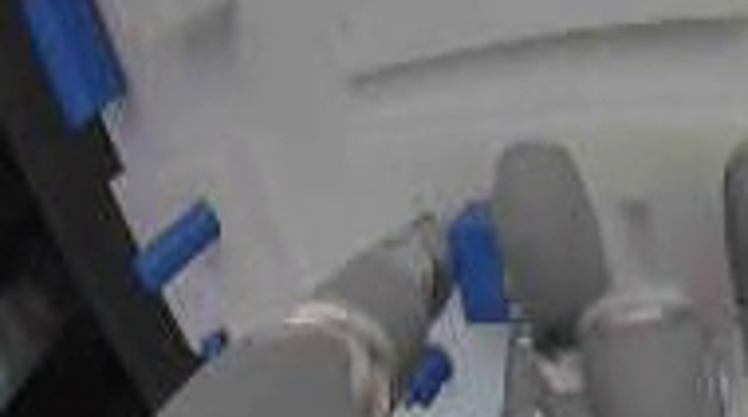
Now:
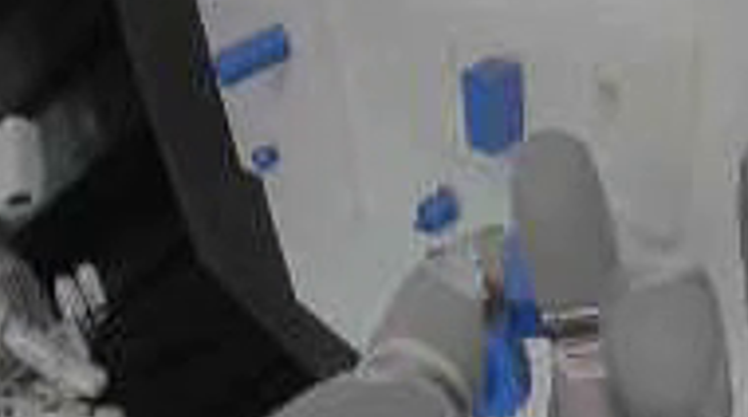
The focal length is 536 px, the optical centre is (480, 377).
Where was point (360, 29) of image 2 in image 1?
[298, 190]
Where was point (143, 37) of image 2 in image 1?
[67, 230]
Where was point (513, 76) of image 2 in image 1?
[510, 221]
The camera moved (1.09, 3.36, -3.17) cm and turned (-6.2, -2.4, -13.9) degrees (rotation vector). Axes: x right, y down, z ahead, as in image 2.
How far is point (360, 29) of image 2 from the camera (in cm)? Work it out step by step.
Same point in image 1: (298, 190)
Lens distortion: too large to triangulate
Depth: about 21.2 cm
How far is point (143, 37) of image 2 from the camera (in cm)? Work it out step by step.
Same point in image 1: (67, 230)
Lens distortion: too large to triangulate
Depth: about 45.8 cm
